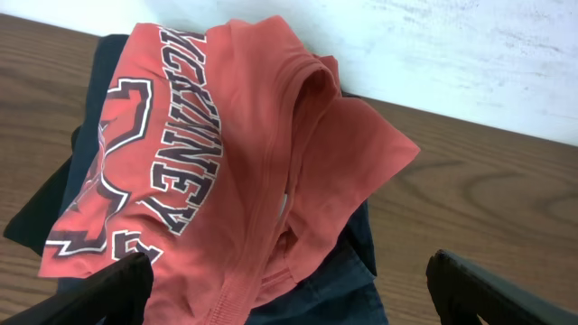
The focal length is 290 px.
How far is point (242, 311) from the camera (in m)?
0.197
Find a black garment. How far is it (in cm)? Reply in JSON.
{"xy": [334, 298], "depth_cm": 21.2}
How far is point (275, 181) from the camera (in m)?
0.217
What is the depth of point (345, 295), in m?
0.214
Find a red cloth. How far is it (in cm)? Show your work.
Position in the image: (233, 134)
Edges: (101, 120), (342, 228)
Apparent span = sqrt((342 - 101)^2 + (228 - 120)^2) = 264 px
Real span ≈ 20.4 cm
Depth = focal length * real span / apparent span = 290 * 20.4 / 264 = 22.4 cm
